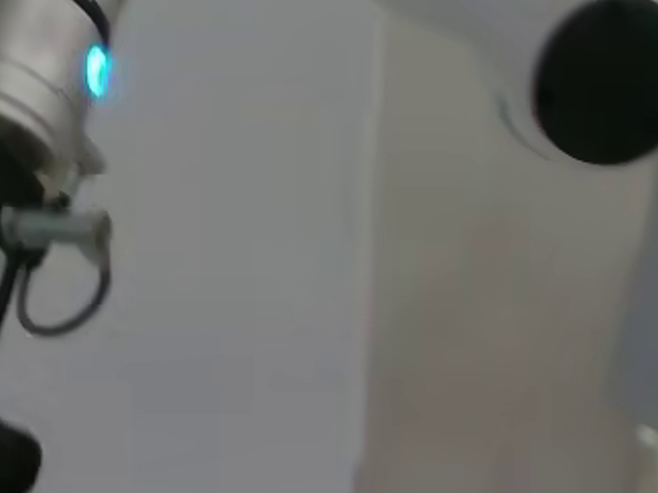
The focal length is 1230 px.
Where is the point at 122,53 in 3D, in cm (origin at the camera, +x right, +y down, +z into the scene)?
(-15.4, -14.4, 91.1)

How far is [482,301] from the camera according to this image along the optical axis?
188.6 centimetres

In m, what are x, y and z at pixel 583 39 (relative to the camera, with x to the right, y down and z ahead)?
(0.100, -0.082, 0.495)

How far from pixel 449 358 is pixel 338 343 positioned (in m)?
1.00

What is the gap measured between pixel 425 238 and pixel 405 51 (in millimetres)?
292

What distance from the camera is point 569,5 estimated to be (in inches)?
19.43

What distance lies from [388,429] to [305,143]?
3.437ft

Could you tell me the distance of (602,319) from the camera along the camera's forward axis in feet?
6.14

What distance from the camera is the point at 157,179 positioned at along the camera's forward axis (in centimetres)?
90.8

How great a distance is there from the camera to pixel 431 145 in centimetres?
190.9

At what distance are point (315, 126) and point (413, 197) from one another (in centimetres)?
101.4

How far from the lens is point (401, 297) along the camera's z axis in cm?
189.8

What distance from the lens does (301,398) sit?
0.90 metres

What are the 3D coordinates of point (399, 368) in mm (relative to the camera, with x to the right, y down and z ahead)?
(105, 184, 1889)

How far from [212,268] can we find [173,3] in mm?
200

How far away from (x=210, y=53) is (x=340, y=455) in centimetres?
30.9

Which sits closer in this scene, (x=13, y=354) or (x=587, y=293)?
(x=13, y=354)

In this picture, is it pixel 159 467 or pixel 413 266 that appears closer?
pixel 159 467

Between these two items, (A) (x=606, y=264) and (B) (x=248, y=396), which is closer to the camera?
(B) (x=248, y=396)

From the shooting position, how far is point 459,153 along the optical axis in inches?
74.96

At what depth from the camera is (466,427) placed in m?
1.88
